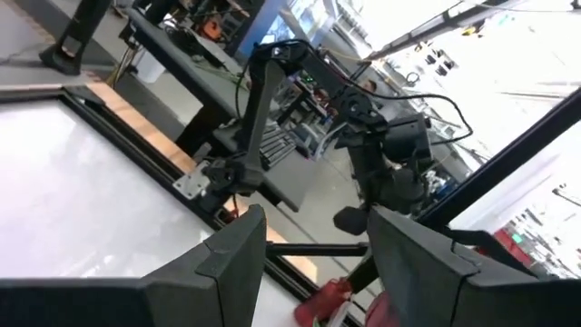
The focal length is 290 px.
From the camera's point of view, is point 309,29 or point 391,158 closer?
point 391,158

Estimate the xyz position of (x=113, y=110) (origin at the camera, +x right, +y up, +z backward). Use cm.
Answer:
(-41.0, 12.8, -66.8)

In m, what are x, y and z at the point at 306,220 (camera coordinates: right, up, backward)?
(0.144, -0.586, -3.201)

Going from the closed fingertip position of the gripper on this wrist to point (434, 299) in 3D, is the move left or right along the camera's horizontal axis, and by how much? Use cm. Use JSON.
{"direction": "right", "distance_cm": 2.2}

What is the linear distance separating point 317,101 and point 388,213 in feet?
12.238

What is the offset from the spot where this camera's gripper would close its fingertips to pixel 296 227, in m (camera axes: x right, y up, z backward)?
(0.023, -0.594, -2.839)

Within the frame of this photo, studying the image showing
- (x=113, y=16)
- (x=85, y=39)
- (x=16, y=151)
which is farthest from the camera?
(x=113, y=16)

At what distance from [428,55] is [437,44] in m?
0.198

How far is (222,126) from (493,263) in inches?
34.96

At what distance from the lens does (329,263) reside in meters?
2.735

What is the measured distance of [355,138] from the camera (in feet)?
1.586

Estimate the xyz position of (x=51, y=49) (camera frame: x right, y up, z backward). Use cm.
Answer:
(-171.9, 83.0, -206.8)

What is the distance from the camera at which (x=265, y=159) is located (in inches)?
36.22

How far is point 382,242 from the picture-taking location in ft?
0.306

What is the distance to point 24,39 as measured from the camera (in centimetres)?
205.4

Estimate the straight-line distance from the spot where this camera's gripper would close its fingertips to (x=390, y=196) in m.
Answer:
0.397

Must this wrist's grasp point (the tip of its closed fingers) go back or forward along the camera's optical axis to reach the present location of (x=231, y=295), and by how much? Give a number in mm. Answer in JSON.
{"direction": "back", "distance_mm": 44}

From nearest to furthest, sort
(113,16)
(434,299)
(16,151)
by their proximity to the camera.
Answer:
(434,299), (16,151), (113,16)

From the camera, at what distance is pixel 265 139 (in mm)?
1038

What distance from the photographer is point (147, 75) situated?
284.6cm

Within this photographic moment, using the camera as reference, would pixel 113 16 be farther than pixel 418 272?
Yes

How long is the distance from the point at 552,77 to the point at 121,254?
4963mm

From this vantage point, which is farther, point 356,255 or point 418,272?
point 356,255

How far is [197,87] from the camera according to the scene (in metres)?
0.860

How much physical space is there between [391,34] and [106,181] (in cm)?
510.2

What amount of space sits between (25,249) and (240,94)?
2.596ft

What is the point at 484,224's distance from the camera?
3793mm
